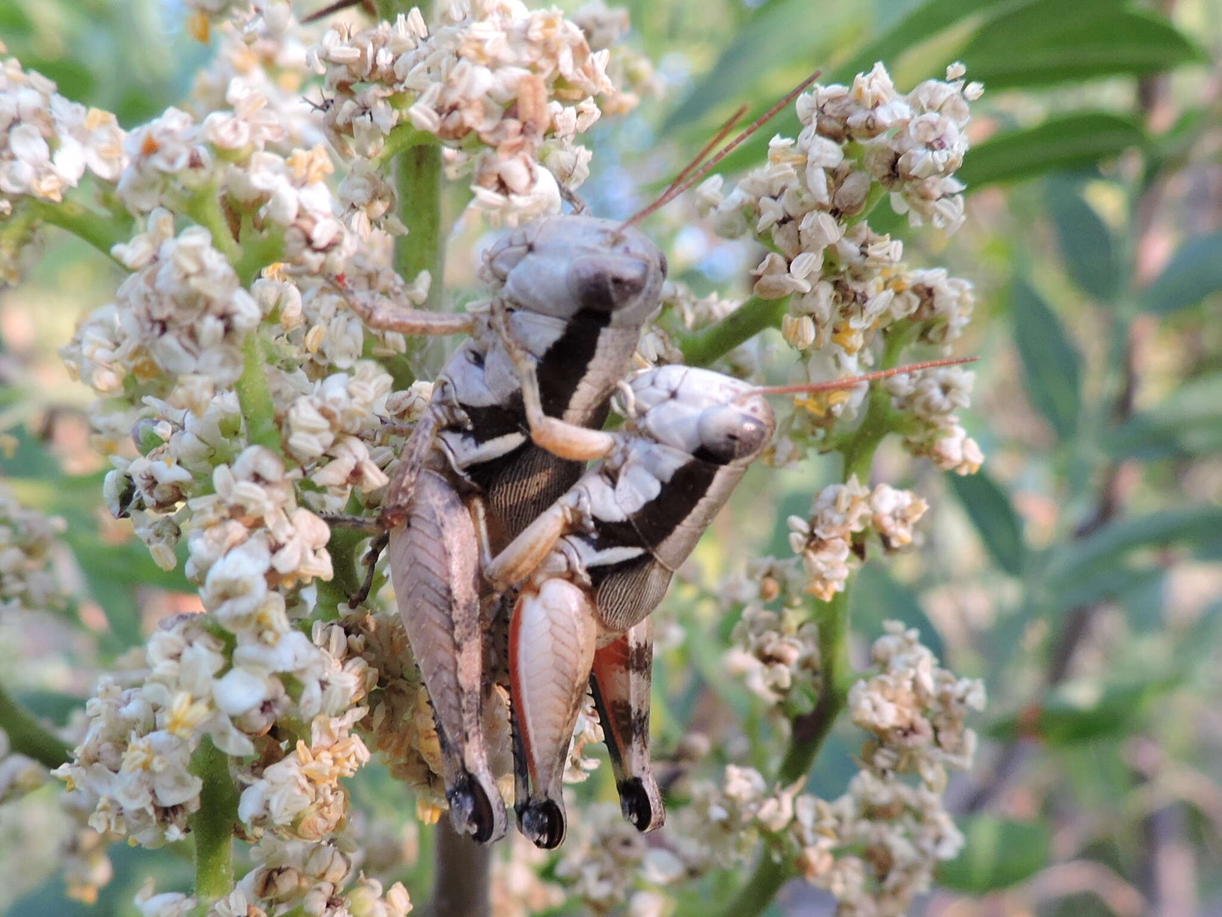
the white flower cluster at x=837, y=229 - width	10 millimeters
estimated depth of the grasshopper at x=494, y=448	64 millimeters
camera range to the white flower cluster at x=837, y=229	58 millimeters
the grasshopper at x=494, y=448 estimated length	28 millimeters
